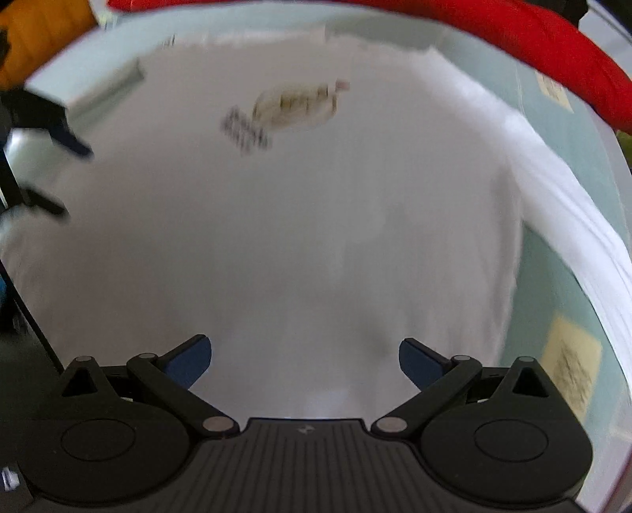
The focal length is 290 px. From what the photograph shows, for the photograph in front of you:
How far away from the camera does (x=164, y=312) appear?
6.81 inches

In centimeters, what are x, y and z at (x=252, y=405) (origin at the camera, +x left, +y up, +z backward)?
(3.2, -7.5, -15.4)

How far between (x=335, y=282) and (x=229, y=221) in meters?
0.084

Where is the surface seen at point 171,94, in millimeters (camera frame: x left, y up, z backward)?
(156, 204, -265)

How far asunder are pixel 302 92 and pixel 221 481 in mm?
299

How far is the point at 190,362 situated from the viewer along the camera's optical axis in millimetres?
106

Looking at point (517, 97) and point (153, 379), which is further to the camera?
point (517, 97)

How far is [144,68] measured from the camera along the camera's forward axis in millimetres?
315

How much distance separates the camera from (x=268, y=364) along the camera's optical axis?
16.3 cm

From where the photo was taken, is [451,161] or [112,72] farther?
[112,72]

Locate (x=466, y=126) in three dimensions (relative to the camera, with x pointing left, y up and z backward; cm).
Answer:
(-15.8, 14.6, -23.7)

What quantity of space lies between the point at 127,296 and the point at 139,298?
11 mm

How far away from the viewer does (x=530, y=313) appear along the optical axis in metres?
0.171

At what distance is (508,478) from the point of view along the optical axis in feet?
0.113

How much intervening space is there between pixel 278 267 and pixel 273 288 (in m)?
0.014

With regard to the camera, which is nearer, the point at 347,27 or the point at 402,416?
the point at 402,416

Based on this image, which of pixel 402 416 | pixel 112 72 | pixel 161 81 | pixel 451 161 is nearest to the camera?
pixel 402 416

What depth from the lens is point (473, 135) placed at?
0.232 metres

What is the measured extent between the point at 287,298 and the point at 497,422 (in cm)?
13.9

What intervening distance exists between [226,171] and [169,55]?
1.035 feet

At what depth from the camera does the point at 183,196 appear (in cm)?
20.5

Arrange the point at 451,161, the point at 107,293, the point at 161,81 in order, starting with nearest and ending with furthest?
the point at 107,293 < the point at 451,161 < the point at 161,81

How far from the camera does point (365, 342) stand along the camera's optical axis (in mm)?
166
